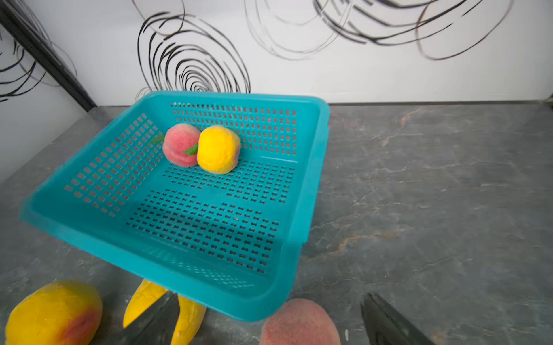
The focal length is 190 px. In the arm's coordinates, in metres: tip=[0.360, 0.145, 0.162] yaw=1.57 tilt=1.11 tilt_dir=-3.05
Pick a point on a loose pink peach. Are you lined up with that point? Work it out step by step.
Loose pink peach: at (299, 322)
Going straight down, the gripper lands at: (291, 296)
Error right in the image ≈ 0.002 m
Error up in the image ≈ -0.014 m
Image right, in the arm's axes = (cos(yaw), sin(yaw)) = (cos(1.57), sin(1.57)) = (0.001, 1.000)
Image up, in the arm's axes = (-sin(yaw), cos(yaw)) = (-1.000, 0.001)
Move = error right * image right + error up * image up = 0.002 * (0.001, 1.000) + (-0.014) * (-1.000, 0.001) = (0.014, 0.002) m
New position = tip + move = (0.360, 0.145) + (0.014, 0.002) = (0.374, 0.147) m
Distance to move = sqrt(0.014^2 + 0.002^2) = 0.014 m
Lined up (within 0.02 m)? 0.014 < 0.02, so yes
